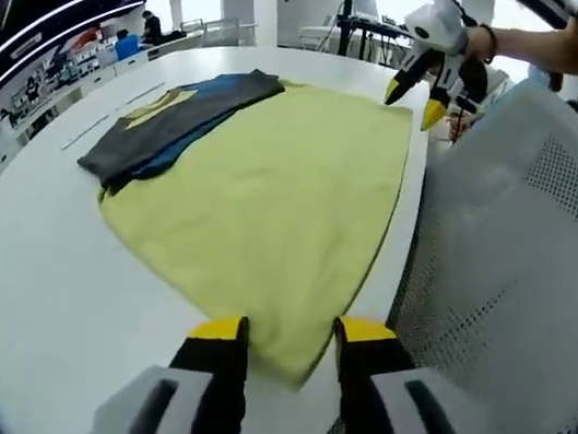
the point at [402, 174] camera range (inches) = 8.3
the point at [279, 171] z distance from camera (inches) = 8.0
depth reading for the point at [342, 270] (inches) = 5.7
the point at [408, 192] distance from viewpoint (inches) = 7.7
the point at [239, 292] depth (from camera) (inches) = 5.2
